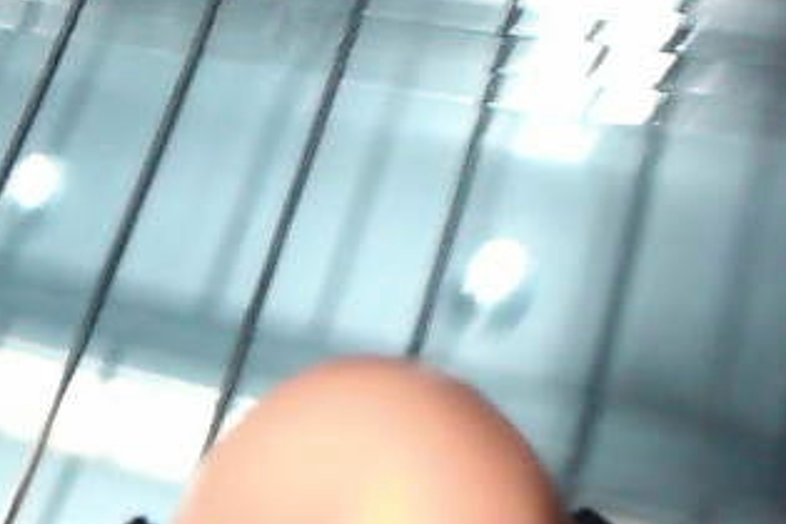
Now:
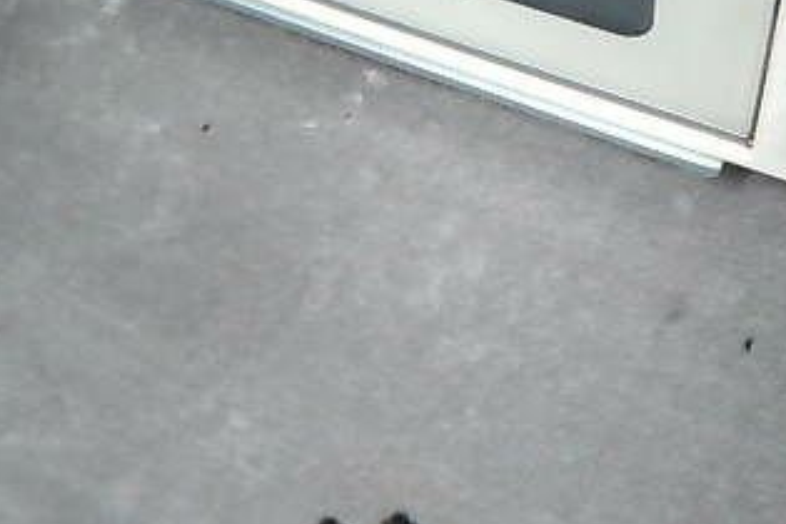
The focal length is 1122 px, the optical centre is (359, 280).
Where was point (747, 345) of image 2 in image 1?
out of view
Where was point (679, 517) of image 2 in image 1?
out of view
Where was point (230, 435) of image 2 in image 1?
out of view
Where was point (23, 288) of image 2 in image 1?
out of view
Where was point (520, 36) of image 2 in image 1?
out of view
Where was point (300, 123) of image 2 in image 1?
out of view
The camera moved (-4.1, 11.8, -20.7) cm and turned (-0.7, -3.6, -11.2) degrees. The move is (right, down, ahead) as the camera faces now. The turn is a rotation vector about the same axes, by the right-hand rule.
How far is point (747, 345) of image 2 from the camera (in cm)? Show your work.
Same point in image 1: out of view, so can't triangulate
Depth: about 36.1 cm
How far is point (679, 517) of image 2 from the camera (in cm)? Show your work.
Same point in image 1: out of view, so can't triangulate
Depth: about 34.1 cm
